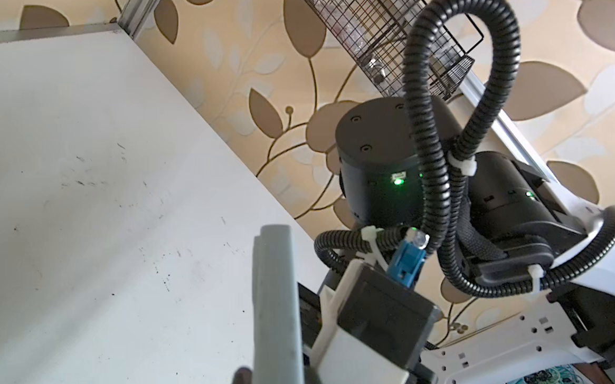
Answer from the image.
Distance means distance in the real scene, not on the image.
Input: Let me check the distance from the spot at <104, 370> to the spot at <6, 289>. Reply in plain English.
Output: My estimate is 0.120 m.
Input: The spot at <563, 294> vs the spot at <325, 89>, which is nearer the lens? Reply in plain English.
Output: That's the spot at <563, 294>.
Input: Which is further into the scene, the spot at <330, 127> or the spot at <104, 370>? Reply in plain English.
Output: The spot at <330, 127> is the farther one.
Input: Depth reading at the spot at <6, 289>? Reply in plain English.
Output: Depth: 0.316 m.
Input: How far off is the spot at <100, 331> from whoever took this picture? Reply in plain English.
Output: Roughly 0.358 m.
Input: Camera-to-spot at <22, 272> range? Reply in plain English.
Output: Roughly 0.333 m.
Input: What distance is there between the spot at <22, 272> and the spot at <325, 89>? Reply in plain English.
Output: roughly 0.564 m
